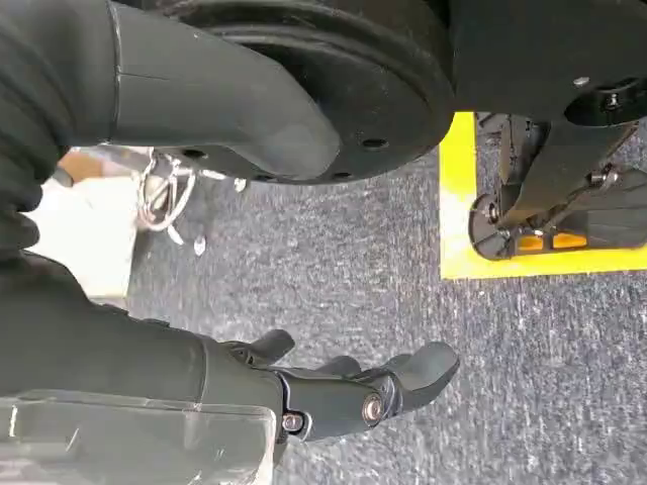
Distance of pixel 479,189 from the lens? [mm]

Roughly 662 mm.

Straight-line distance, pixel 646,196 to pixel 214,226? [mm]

Roughly 890 mm.

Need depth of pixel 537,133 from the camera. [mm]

Roughly 288 mm.

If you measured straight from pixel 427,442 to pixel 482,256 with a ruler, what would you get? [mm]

Roughly 291 mm.

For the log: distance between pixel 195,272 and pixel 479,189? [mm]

Roughly 750 mm.

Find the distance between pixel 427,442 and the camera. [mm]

Roughly 646 mm.

